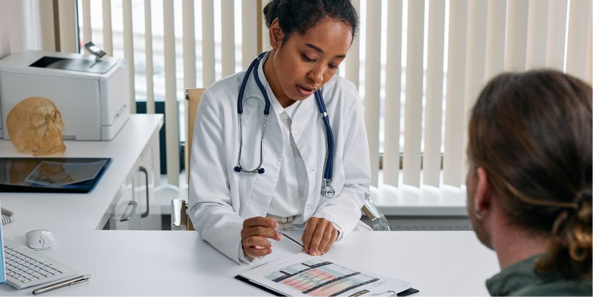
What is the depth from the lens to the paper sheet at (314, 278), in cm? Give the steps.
Edge pixels: (245, 281), (408, 282)
True size parallel to the image plane ≈ 31.3 cm
Size in the image = sqrt((408 - 245)^2 + (282 - 281)^2) = 163 px
Focal length ≈ 650 px
Depth = focal length * true size / size in the image = 650 * 31.3 / 163 = 124.8 cm
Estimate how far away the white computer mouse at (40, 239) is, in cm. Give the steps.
Edge pixels: (26, 240), (55, 240)
True size parallel to the image plane ≈ 6.4 cm
Size in the image = 55 - 26 = 29 px
Depth = focal length * true size / size in the image = 650 * 6.4 / 29 = 143.4 cm
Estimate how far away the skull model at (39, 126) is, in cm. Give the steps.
Edge pixels: (6, 125), (64, 125)
True size parallel to the image plane ≈ 18.7 cm
Size in the image = 64 - 6 = 58 px
Depth = focal length * true size / size in the image = 650 * 18.7 / 58 = 209.6 cm
